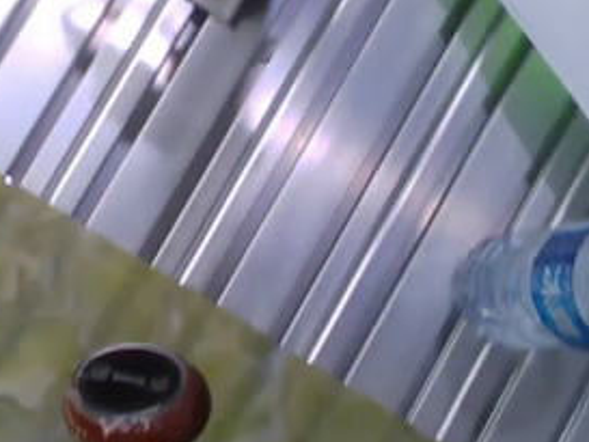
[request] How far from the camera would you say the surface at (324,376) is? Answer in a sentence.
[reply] Looking through the camera, the surface at (324,376) is about 20.3 in away.
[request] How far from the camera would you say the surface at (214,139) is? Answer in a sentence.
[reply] Looking through the camera, the surface at (214,139) is about 20.3 in away.
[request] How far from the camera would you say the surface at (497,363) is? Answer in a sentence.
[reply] Looking through the camera, the surface at (497,363) is about 21.3 in away.
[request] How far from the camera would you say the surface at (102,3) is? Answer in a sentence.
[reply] Looking through the camera, the surface at (102,3) is about 19.9 in away.
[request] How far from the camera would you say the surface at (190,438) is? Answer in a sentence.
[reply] Looking through the camera, the surface at (190,438) is about 11.3 in away.
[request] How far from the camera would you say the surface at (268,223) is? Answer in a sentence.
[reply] Looking through the camera, the surface at (268,223) is about 20.4 in away.
